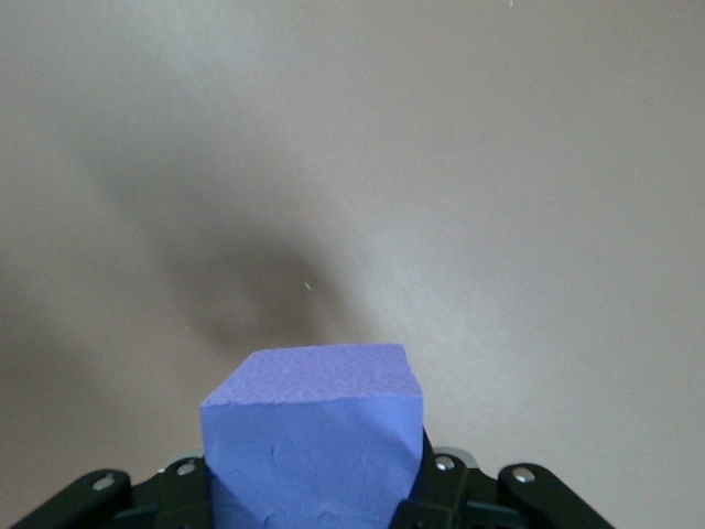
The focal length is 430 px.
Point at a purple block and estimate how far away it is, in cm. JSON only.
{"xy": [312, 429], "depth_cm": 10.9}
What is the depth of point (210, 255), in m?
0.279
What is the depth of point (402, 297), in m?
0.282
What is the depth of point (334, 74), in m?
0.282
